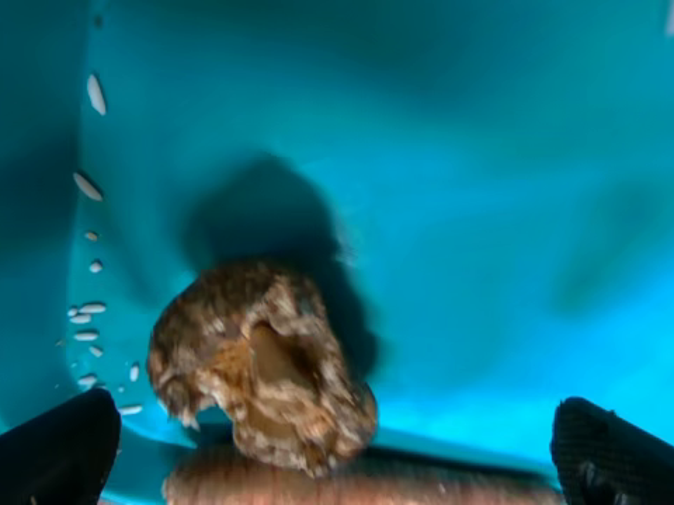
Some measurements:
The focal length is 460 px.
* **camera distance the spot at pixel (396,410) minus the spot at pixel (384,215):** 3.7 cm
* **the spot at pixel (597,159) depth:** 8.6 cm
* **the spot at pixel (347,400) depth from viewpoint:** 9.8 cm
* **depth reading for the spot at pixel (344,413):** 9.9 cm
* **the spot at pixel (452,140) depth estimate:** 8.4 cm
